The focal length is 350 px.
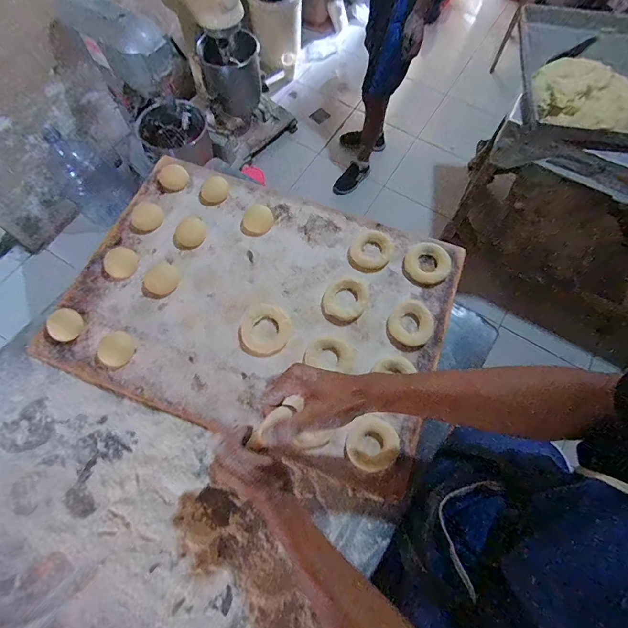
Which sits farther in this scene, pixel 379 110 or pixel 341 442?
pixel 379 110

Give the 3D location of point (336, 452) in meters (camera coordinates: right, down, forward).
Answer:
(0.032, 0.197, 0.493)

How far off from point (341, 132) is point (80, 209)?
4.608 feet

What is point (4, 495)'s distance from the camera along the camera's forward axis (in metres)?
0.473

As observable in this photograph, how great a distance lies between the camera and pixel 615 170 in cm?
98.2

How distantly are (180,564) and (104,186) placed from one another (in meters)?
1.713

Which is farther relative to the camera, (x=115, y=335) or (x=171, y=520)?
(x=115, y=335)

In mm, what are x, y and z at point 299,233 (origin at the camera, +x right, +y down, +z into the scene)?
(-25, -143, 616)

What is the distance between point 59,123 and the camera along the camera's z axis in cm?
145.6

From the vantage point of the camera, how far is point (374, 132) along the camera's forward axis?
172.8 cm

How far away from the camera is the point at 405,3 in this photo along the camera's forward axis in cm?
117.0

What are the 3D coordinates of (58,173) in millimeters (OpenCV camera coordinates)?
(-1129, -621, 1525)

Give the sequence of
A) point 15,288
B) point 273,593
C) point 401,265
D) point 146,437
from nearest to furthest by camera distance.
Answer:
point 273,593 → point 146,437 → point 401,265 → point 15,288

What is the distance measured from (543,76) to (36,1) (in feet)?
5.757

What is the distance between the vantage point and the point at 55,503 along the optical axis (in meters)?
0.468

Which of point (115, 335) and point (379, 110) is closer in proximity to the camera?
point (115, 335)

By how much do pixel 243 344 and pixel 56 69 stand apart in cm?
161.4

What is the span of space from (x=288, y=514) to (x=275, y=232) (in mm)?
439

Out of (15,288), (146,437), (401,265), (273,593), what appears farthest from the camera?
(15,288)

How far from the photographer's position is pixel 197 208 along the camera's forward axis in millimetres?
629

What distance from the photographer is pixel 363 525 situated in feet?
1.533

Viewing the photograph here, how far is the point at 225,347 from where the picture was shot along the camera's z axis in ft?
1.777

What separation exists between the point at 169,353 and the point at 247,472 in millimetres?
252
